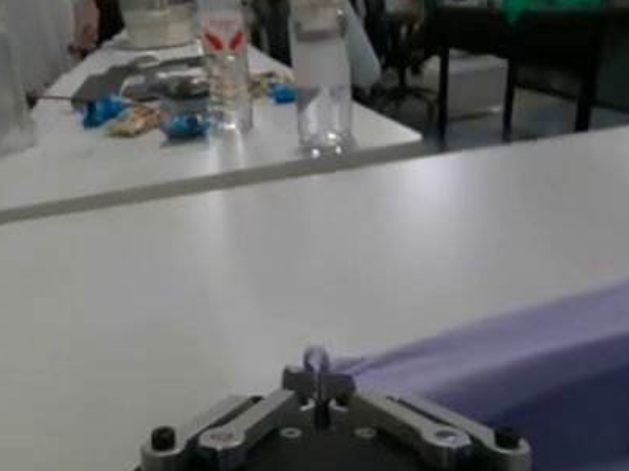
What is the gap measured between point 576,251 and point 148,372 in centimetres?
29.8

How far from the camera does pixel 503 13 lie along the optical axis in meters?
2.486

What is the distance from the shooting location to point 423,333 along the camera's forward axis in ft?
0.993

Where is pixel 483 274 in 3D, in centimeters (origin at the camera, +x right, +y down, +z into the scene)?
(11.3, 2.7, 35.4)

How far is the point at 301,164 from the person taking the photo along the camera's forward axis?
0.592 m

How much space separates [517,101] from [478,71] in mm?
904

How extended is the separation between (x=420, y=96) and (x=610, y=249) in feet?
12.072

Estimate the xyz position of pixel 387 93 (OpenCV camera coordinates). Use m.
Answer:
(0.544, -1.075, 4.031)

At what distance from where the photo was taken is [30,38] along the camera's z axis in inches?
139.76

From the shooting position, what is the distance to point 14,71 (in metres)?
0.725

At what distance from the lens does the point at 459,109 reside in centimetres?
373.6

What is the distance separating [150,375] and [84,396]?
3.6cm

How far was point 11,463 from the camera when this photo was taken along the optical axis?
0.229 m

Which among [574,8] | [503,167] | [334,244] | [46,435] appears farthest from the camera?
[574,8]

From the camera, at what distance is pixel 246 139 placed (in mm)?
682

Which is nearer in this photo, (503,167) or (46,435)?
(46,435)

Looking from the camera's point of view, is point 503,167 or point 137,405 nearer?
point 137,405
